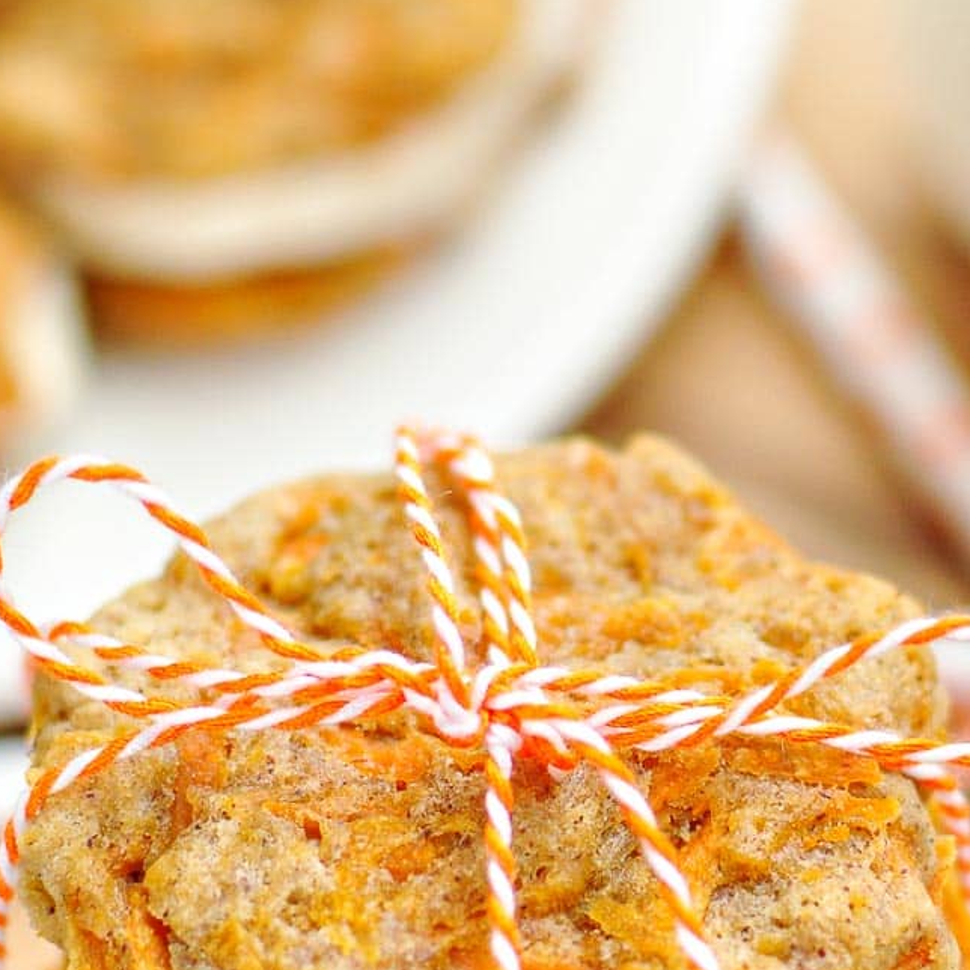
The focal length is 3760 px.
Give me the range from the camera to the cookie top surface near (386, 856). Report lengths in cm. 26.0 centimeters
